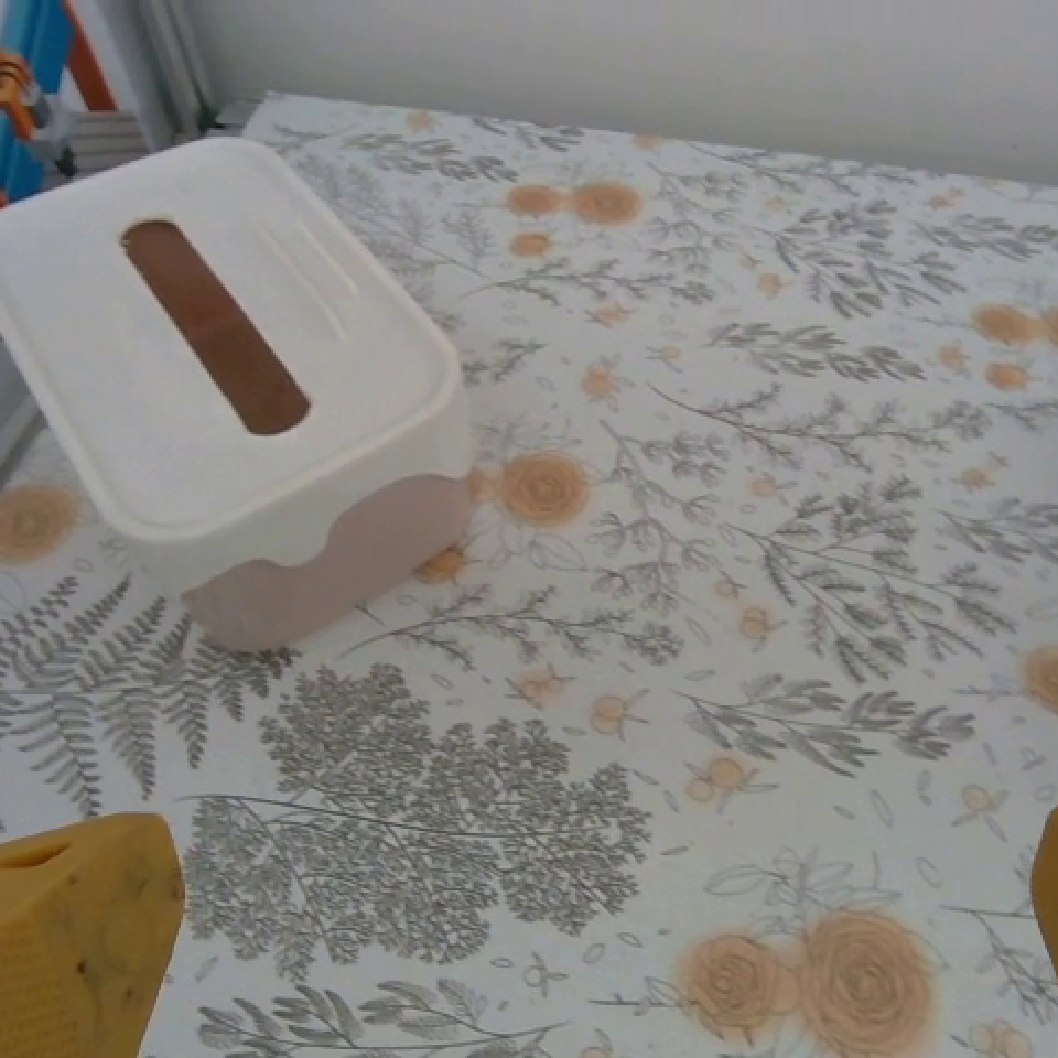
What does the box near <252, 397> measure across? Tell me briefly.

The physical width of the box near <252, 397> comes out to 12.3 cm.

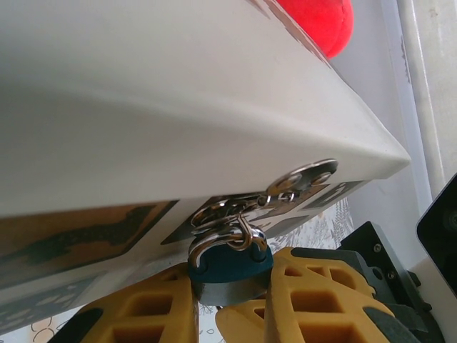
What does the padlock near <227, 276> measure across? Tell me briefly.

The physical width of the padlock near <227, 276> comes out to 2.4 cm.

